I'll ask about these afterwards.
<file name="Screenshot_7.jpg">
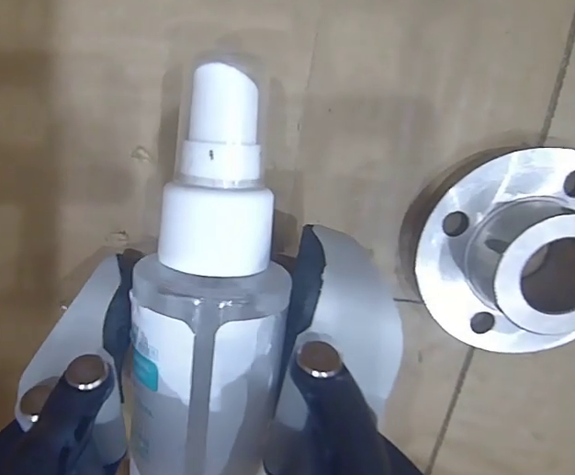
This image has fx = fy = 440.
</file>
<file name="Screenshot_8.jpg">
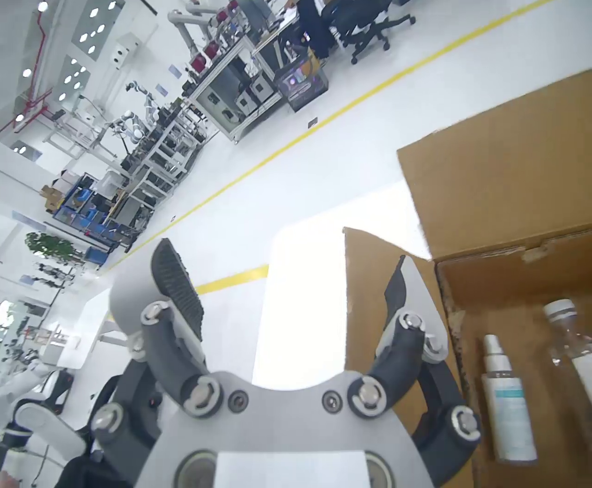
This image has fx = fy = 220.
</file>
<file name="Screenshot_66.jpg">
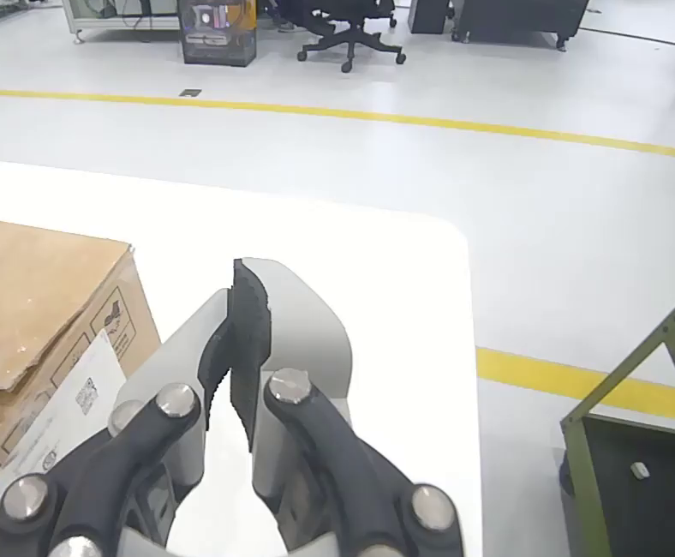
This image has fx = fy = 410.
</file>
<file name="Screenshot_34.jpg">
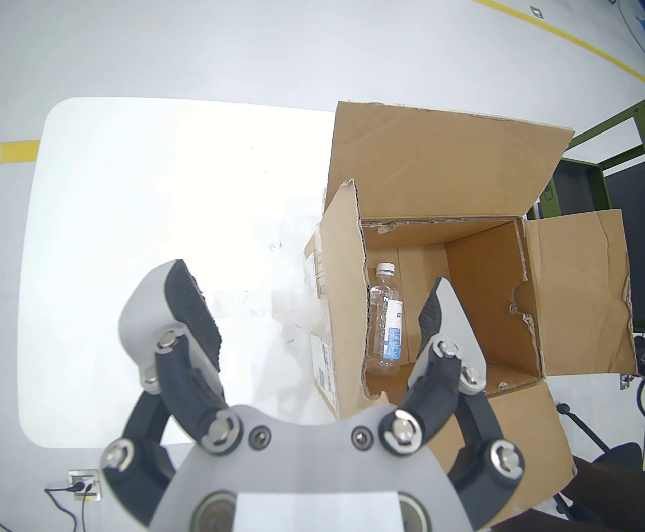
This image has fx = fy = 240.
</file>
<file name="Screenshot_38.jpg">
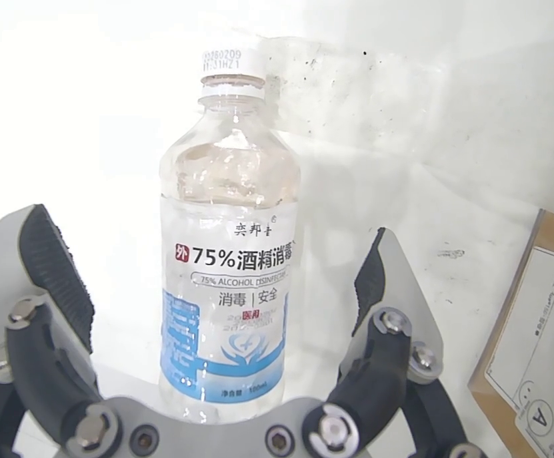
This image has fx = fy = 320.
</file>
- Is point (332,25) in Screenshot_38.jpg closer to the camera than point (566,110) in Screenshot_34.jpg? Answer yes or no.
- Yes
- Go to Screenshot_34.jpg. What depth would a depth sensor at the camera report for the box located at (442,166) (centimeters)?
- 26.4 centimetres
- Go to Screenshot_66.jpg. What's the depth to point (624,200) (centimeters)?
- 186.1 centimetres
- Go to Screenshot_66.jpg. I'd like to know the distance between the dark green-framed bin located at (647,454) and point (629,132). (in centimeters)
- 195.4 centimetres
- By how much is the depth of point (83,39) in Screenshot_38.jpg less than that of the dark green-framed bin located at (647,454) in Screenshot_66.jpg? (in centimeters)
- 74.2 centimetres
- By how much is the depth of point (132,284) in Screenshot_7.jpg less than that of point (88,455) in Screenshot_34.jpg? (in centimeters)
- 23.5 centimetres
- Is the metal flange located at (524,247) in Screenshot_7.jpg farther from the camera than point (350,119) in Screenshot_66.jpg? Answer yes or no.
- No
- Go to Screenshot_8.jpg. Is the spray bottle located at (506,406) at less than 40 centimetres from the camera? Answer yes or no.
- Yes
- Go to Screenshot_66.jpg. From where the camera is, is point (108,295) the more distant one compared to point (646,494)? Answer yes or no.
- No
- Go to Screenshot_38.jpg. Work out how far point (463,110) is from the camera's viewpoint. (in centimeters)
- 16.9 centimetres
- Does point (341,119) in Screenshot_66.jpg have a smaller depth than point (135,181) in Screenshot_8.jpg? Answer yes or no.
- Yes
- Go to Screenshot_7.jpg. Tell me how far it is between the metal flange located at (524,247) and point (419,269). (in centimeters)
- 2.5 centimetres
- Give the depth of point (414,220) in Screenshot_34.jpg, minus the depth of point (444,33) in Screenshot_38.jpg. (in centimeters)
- 15.5 centimetres
